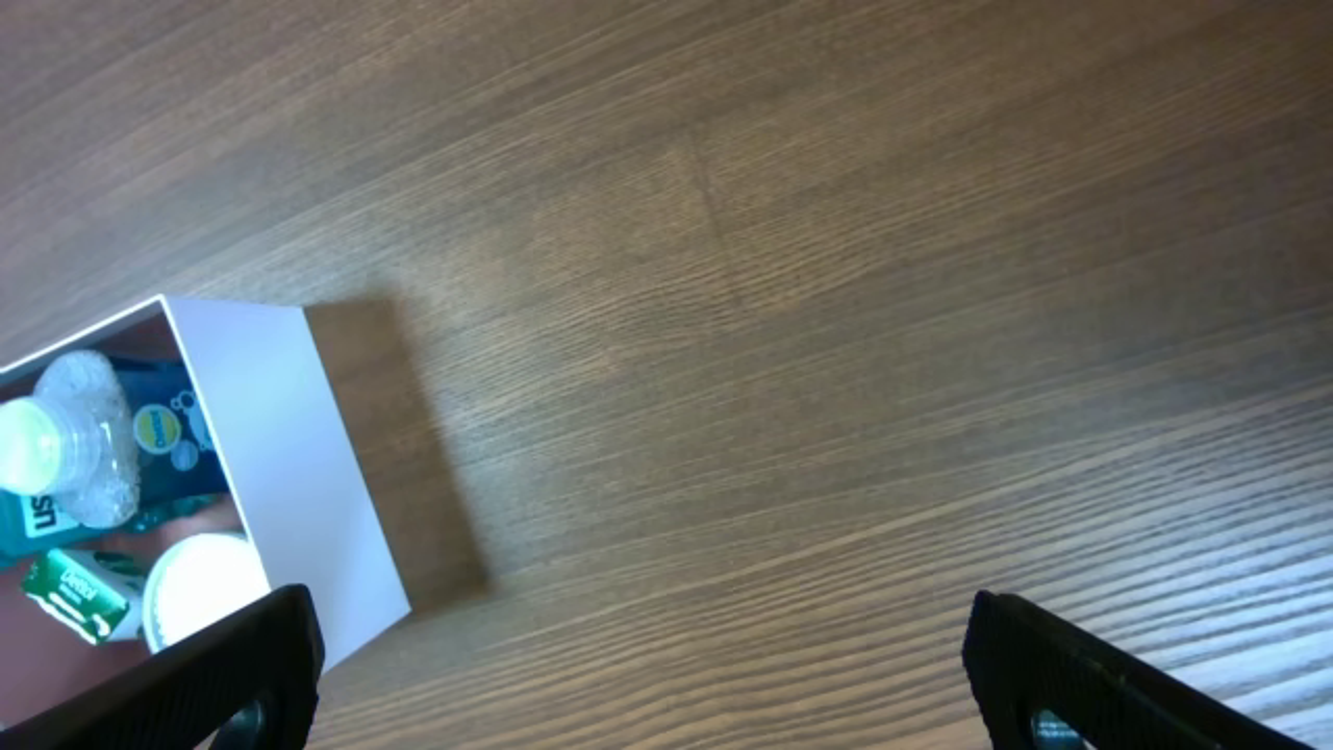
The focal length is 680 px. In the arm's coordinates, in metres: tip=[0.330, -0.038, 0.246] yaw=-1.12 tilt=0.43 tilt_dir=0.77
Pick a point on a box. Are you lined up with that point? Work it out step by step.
Box: pixel (242, 344)
Where the gripper would land: (734, 429)
Error right in the image ≈ -0.243 m
Error up in the image ≈ 0.043 m
Image right, in the arm's axes = (cos(yaw), sin(yaw)) = (cos(-1.12), sin(-1.12)) = (0.436, -0.900)
Image up, in the arm's axes = (-sin(yaw), cos(yaw)) = (0.900, 0.436)
Move = error right * image right + error up * image up = -0.243 * (0.436, -0.900) + 0.043 * (0.900, 0.436) = (-0.067, 0.237) m
Goal = tip + move = (0.330, -0.038) + (-0.067, 0.237) = (0.263, 0.199) m
Distance to move = sqrt((-0.067)^2 + 0.237^2) = 0.246 m
Lined up (within 0.02 m)? 0.246 >= 0.02, so no
